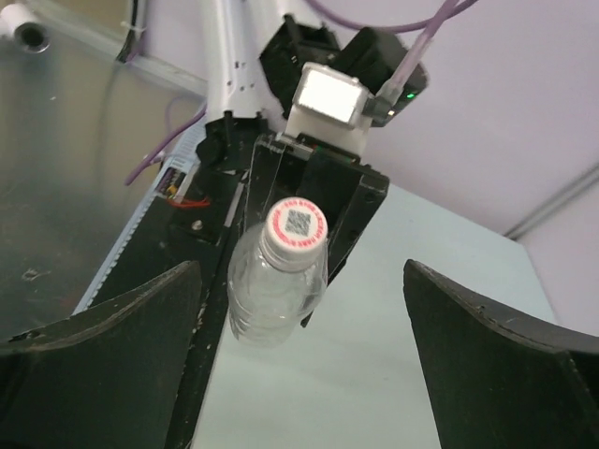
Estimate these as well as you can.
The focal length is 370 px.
the spot at pixel [187, 113] z distance from camera (m):
0.692
the spot at pixel [444, 125] range from camera (m):
0.800
distance from the spot at pixel [444, 406] to the spot at pixel [161, 155] (m):
0.574
